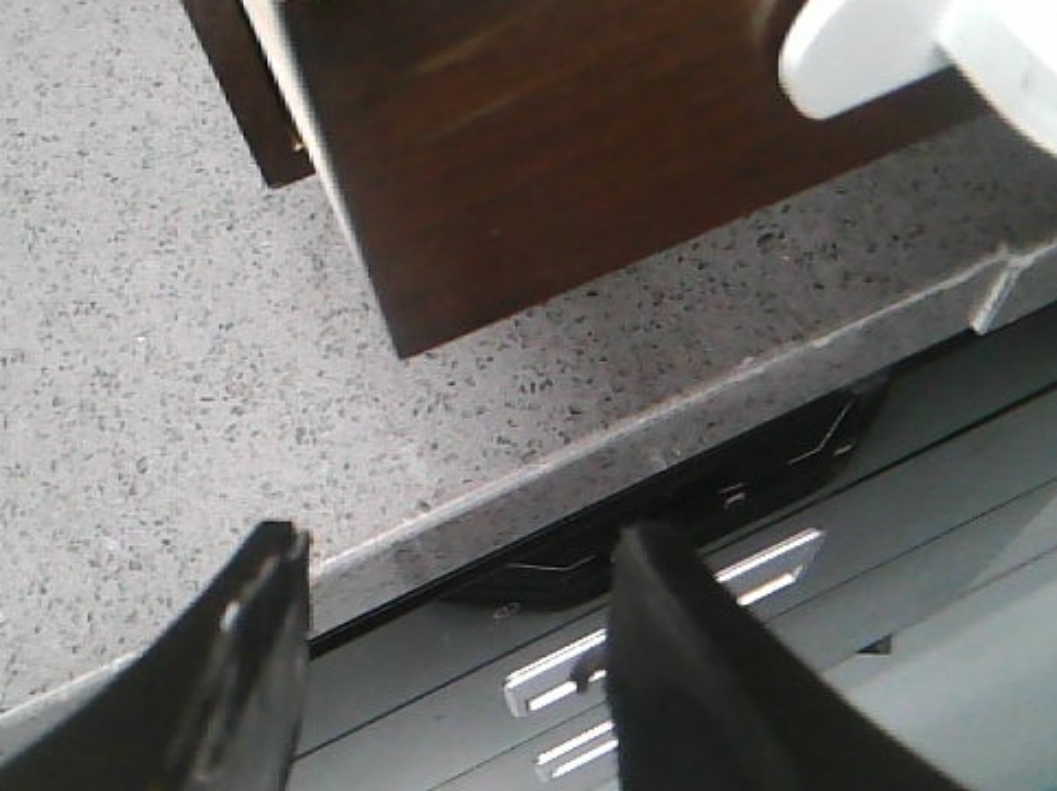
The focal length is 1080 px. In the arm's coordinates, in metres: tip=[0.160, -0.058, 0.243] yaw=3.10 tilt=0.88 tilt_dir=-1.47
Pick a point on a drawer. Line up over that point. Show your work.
Drawer: at (494, 18)
Spot straight below the gripper: (537, 751)
Offset right in the image ≈ 0.008 m (measured parallel to the ground, though from here the point appears left of the landing spot)
Offset up in the image ≈ 0.046 m
Image right, in the arm's axes = (cos(yaw), sin(yaw)) = (cos(3.10), sin(3.10)) = (-0.999, 0.042)
Image up, in the arm's axes = (-sin(yaw), cos(yaw)) = (-0.042, -0.999)
Move = offset right × image right + offset up × image up = 0.008 × (-0.999, 0.042) + 0.046 × (-0.042, -0.999) = (-0.010, -0.046) m
Target = tip + move = (0.160, -0.058) + (-0.010, -0.046) = (0.150, -0.104) m
Distance to move = √((-0.010)² + (-0.046)²) = 0.047 m
Lined up already (within 0.02 m)? 0.047 ≥ 0.02, so no
